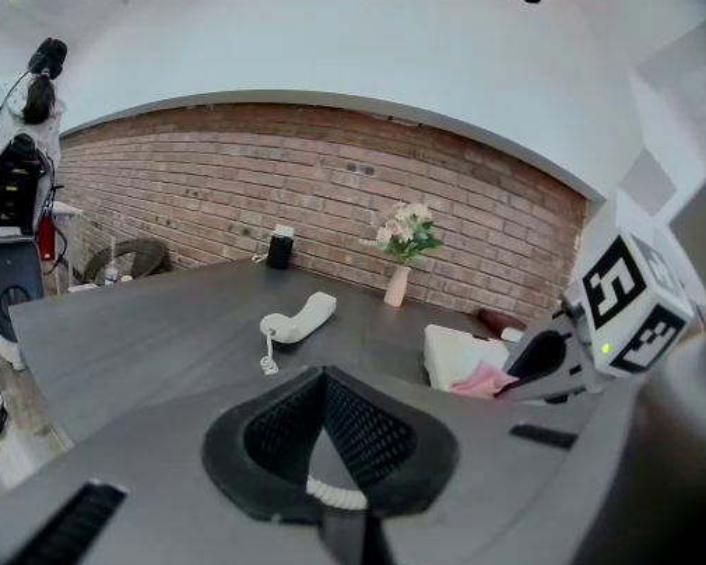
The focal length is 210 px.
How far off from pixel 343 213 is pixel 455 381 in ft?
2.27

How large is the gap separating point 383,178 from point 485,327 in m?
0.67

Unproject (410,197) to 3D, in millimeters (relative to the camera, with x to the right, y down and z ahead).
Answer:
(228, -320, 773)

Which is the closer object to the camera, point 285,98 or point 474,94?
point 474,94

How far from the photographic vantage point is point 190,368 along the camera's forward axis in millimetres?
190

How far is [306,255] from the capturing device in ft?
2.74

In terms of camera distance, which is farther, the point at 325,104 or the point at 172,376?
the point at 325,104

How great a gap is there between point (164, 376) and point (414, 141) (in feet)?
3.18

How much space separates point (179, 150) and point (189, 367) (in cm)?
121.1

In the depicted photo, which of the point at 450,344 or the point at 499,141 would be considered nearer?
the point at 450,344

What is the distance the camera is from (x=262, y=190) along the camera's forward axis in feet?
2.59

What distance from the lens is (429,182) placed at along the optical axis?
75.7 cm

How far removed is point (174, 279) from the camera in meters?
0.36

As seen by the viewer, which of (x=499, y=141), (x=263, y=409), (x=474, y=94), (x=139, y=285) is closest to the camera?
(x=263, y=409)

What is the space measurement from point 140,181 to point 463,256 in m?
1.77

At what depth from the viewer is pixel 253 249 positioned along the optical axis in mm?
839

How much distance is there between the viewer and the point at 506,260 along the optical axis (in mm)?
803

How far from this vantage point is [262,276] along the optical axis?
590 mm

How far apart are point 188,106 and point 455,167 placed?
1385mm

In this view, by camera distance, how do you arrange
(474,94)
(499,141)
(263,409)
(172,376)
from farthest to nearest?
1. (499,141)
2. (474,94)
3. (172,376)
4. (263,409)

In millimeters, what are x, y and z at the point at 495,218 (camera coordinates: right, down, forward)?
(585, -242, 772)

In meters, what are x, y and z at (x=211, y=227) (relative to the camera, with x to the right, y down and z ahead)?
(-0.658, -0.252, 0.829)

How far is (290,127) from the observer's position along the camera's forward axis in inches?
28.63
